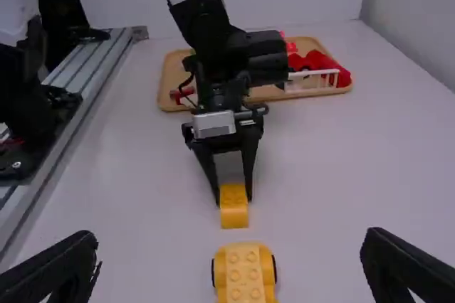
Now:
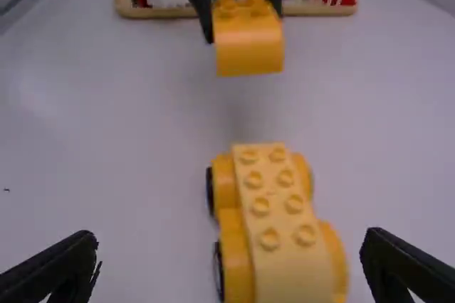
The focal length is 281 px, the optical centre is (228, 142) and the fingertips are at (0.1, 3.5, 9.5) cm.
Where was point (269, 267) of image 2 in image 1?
out of view
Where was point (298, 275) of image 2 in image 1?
out of view
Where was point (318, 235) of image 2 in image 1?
out of view
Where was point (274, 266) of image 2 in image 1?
out of view
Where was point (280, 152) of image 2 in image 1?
[254, 255]
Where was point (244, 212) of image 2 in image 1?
[227, 295]
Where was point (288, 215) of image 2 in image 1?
[250, 300]
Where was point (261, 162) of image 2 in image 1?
[240, 262]
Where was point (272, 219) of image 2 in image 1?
[241, 302]
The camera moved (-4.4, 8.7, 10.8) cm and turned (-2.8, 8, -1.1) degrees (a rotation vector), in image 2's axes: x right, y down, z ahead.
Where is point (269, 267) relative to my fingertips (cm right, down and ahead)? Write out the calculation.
In image 1: out of view, so can't triangulate
Estimated depth ≈ 11.2 cm
Right of the camera = (x - centre x) × depth / focal length = (269 - 228) × 11.2 / 281 = 1.6 cm
Down from the camera = (y - centre y) × depth / focal length = (267 - 142) × 11.2 / 281 = 5.0 cm
Offset = (right, down, depth) - fingertips = (1.6, 5.0, 11.2) - (0.1, 3.5, 9.5) = (1.5, 1.5, 1.7) cm
Between the fingers? no
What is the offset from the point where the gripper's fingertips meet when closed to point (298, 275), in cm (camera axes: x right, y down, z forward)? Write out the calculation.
In image 1: out of view, so can't triangulate
Estimated depth ≈ 11.2 cm
Right of the camera = (x - centre x) × depth / focal length = (298 - 228) × 11.2 / 281 = 2.8 cm
Down from the camera = (y - centre y) × depth / focal length = (275 - 142) × 11.2 / 281 = 5.3 cm
Offset = (right, down, depth) - fingertips = (2.8, 5.3, 11.2) - (0.1, 3.5, 9.5) = (2.7, 1.8, 1.7) cm
Between the fingers? no
